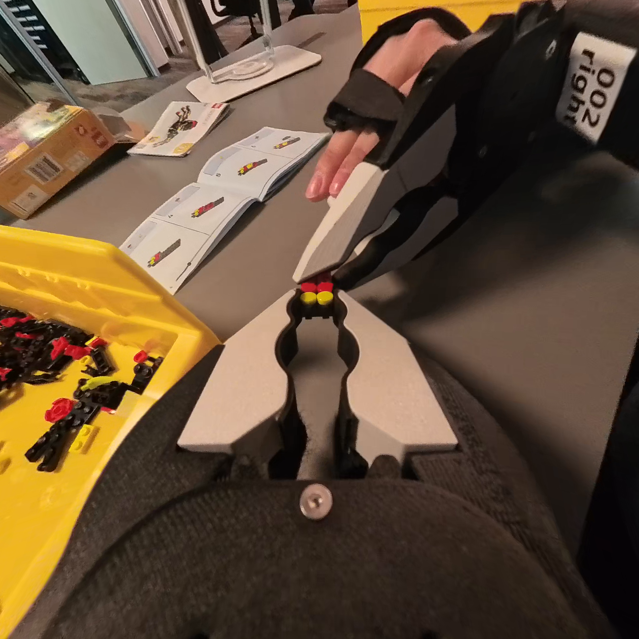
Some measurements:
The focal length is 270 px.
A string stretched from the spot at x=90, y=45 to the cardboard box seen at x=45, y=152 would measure 4614 millimetres.
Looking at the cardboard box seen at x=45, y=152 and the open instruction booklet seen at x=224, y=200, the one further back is the cardboard box.
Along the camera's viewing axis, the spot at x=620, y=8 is 106 millimetres out.
